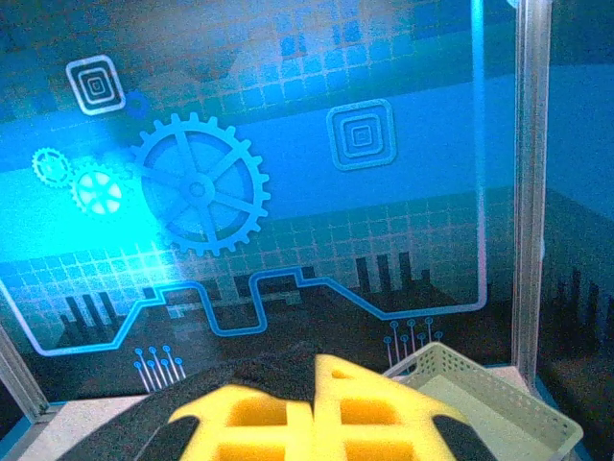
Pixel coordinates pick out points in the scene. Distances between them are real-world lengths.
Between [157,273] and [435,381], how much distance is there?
639mm

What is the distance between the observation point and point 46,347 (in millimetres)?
921

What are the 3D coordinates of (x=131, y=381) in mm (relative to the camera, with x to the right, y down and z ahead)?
(-447, 372, 942)

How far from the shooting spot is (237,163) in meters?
0.705

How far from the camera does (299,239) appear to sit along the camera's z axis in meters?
0.754

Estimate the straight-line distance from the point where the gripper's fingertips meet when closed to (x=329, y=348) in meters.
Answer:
0.793

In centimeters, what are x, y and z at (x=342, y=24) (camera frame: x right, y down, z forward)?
(5.5, -33.7, 59.9)

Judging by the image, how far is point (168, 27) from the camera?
620 mm

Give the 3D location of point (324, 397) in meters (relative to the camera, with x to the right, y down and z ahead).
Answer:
(0.003, 0.030, 0.069)

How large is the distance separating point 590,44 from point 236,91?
51.4 centimetres

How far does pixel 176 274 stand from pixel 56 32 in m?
0.488

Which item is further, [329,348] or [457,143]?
[329,348]

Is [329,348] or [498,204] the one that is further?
[329,348]

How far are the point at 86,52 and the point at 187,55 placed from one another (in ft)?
0.590

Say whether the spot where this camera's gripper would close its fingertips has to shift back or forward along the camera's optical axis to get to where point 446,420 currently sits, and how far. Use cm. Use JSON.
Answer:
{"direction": "back", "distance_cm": 3.2}

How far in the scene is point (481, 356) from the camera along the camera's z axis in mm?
825

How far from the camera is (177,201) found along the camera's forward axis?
0.745 metres

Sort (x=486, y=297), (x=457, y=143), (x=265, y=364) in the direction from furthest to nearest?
(x=486, y=297)
(x=457, y=143)
(x=265, y=364)

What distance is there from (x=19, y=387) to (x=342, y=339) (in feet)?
2.715

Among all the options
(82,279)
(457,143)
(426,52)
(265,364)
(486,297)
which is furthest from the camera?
(82,279)

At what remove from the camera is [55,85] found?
67.3cm

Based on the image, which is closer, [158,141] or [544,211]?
[544,211]

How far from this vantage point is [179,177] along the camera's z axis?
0.725 metres

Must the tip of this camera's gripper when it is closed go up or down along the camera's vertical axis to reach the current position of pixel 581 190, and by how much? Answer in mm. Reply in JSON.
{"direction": "up", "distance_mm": 97}

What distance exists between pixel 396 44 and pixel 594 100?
290 mm

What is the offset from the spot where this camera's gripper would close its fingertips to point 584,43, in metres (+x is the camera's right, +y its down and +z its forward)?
(0.353, -0.279, 0.384)

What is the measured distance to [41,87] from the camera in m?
0.675
